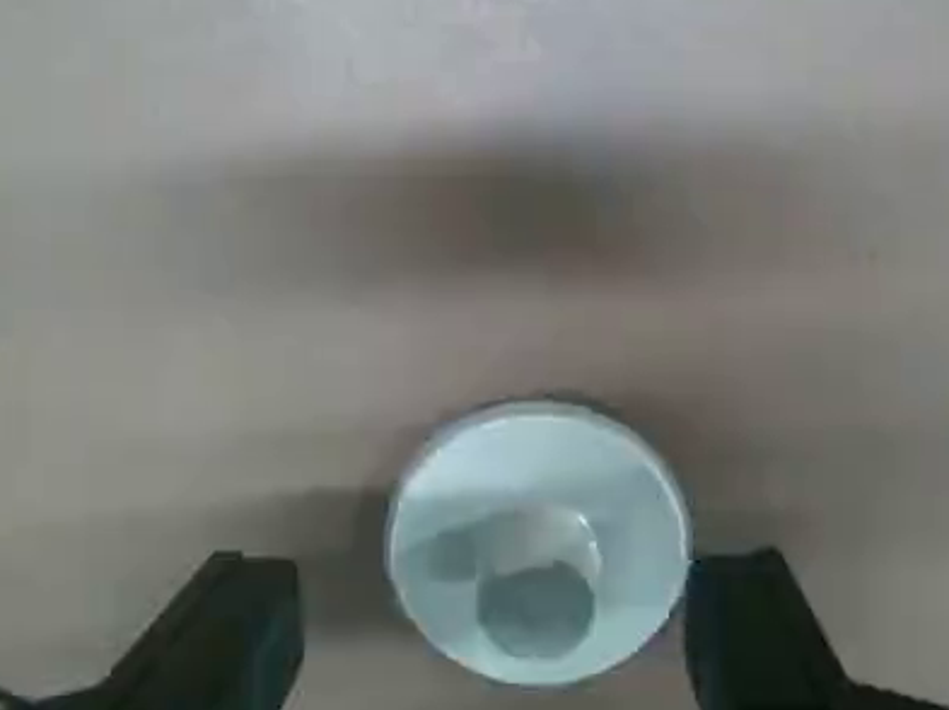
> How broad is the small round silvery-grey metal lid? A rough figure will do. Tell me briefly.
About 6 centimetres across.
